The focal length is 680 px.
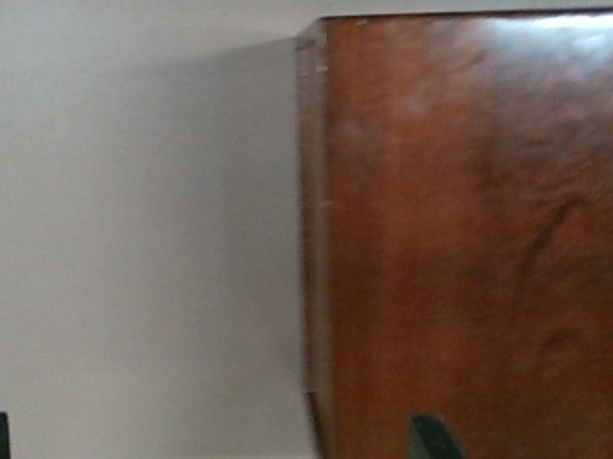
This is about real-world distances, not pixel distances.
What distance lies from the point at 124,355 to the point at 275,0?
363 millimetres

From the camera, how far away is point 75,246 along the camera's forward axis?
2.053ft

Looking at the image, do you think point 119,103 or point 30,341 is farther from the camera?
point 30,341

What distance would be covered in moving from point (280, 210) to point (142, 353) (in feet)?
0.637

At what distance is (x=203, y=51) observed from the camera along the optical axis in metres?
0.598

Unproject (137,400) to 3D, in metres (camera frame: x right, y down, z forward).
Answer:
(-0.167, 0.168, 0.663)

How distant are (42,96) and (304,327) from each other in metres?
0.327

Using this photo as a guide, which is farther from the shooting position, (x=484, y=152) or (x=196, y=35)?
(x=196, y=35)

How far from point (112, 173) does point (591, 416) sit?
432 millimetres

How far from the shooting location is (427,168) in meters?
0.423

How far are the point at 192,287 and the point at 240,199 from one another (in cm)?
9.6

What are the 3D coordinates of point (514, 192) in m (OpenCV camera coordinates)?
(0.128, -0.023, 0.431)

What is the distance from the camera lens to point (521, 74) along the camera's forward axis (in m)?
0.416

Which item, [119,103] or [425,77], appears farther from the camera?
[119,103]

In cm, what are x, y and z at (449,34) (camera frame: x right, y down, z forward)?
(8.5, -11.7, 40.7)

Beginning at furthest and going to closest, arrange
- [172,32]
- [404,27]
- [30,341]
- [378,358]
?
[30,341] > [172,32] > [378,358] > [404,27]

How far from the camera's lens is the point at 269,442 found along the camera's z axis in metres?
0.684

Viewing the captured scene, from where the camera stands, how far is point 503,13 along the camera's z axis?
1.344 ft

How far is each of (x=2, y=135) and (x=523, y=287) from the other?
460 mm

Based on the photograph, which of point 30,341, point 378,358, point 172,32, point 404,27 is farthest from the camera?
point 30,341

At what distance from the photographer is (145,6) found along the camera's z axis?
585 mm

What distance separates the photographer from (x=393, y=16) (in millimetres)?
404

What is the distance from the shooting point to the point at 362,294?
1.437 ft
